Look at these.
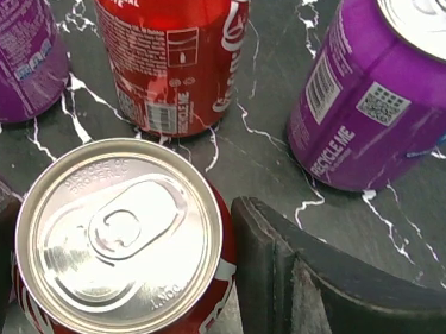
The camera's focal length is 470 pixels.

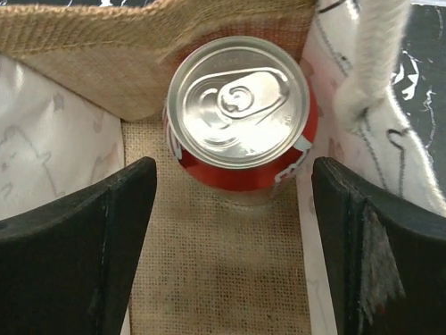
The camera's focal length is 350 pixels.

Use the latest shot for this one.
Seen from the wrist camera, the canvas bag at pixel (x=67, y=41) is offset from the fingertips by 0.06 meters to the left.
